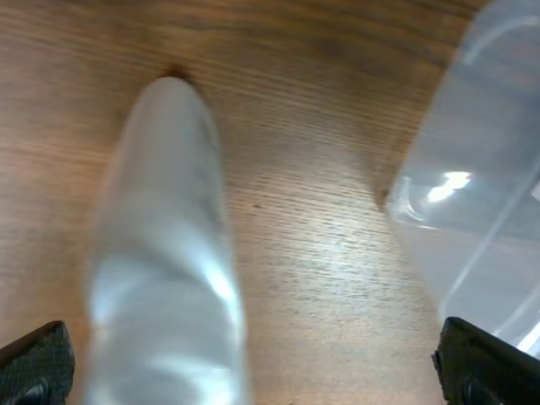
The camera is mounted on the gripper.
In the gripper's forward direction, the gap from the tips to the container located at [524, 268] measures 0.124 meters.
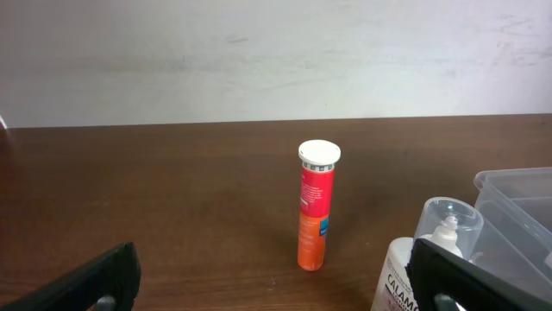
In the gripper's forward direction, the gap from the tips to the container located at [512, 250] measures 0.109 meters.
